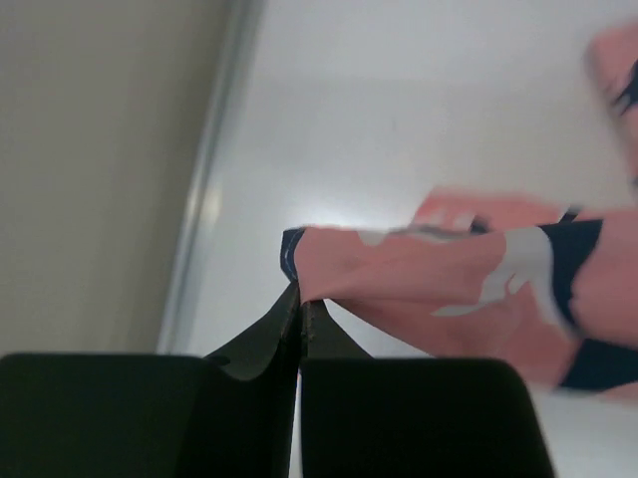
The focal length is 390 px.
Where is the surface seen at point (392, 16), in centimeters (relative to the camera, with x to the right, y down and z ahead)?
(6.7, -20.6, 35.4)

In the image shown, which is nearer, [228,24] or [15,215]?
[15,215]

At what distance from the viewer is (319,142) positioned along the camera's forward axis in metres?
0.364

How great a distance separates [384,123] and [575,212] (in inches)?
6.88

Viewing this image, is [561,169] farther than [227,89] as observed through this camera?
No

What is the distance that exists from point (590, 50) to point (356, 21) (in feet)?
0.652

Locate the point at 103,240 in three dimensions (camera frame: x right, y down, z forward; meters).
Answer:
(-0.191, -0.002, 0.344)

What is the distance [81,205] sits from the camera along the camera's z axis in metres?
0.315

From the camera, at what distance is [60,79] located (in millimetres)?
276

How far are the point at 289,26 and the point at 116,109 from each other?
0.585ft

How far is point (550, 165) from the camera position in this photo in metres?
0.321

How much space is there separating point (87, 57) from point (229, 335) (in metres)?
0.261

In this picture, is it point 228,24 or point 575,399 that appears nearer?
point 575,399

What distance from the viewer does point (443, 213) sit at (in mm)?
338

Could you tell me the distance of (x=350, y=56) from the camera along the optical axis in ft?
1.183

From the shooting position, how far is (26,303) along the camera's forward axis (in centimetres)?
28.7

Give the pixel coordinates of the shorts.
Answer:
[418,269]

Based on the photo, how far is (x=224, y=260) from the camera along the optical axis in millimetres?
382
